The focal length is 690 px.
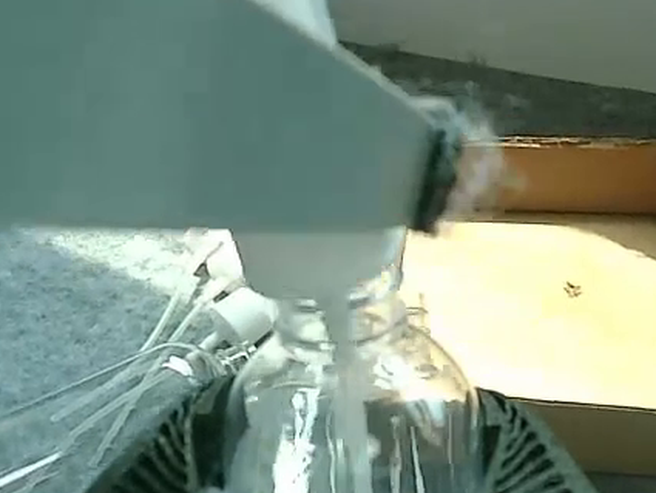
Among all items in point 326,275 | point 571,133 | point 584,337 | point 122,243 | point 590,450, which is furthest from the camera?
point 571,133

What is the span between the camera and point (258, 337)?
0.289m

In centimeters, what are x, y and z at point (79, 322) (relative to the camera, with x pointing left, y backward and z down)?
(11.0, -31.8, 3.4)

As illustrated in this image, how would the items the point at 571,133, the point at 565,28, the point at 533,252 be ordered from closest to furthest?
the point at 533,252
the point at 571,133
the point at 565,28

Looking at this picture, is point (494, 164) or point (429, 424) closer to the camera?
point (429, 424)

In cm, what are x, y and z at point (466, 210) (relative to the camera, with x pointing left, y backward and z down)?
(-7.1, -35.4, -1.8)

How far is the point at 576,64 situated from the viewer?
1.460 feet

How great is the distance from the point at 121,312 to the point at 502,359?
17.0 centimetres

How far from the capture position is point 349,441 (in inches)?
4.21

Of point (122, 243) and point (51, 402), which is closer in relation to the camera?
point (51, 402)

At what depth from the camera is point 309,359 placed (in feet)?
0.359

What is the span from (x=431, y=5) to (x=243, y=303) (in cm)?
28.0

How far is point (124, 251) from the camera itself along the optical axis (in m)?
0.354

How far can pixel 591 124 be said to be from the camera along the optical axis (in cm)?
40.9

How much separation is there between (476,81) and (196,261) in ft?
0.764

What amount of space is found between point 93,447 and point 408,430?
193mm

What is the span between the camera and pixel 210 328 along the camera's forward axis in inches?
12.16

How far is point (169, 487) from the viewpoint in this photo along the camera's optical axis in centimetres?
9.6

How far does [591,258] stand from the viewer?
320 mm

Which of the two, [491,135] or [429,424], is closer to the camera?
[429,424]

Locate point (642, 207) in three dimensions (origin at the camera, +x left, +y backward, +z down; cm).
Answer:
(-15.6, -33.8, -1.9)

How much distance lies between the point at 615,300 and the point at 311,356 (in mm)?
229

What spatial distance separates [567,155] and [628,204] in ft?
0.141
